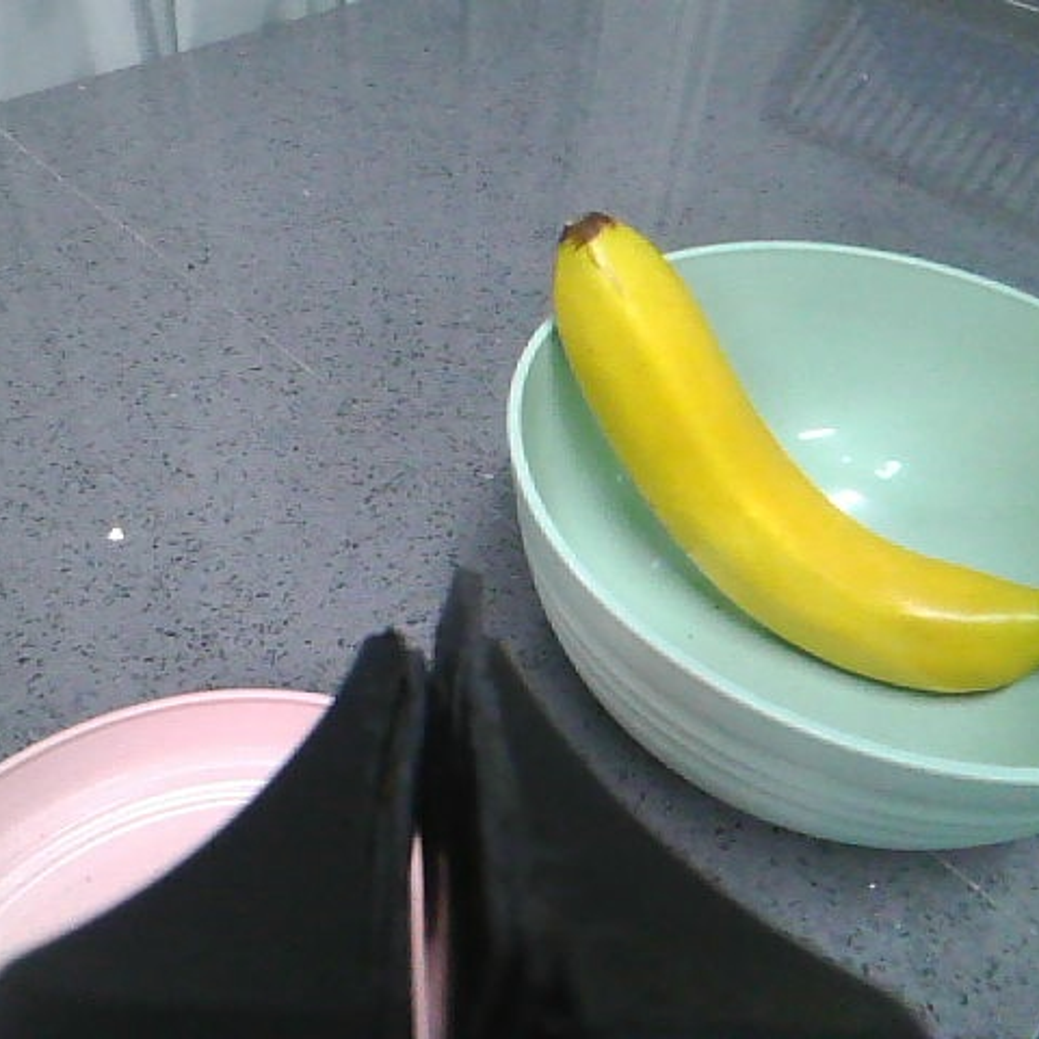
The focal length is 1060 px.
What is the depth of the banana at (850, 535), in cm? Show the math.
Real size ≈ 16.7 cm
Edge pixels: (556, 326), (1036, 668)
Size in the image = √((1036 - 556)² + (668 - 326)²) = 589 px
Depth = focal length × real size / size in the image = 1060 × 16.7 / 589 = 30.1 cm
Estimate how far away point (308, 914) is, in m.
0.06
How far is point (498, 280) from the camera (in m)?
0.50
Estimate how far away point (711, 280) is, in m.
0.35
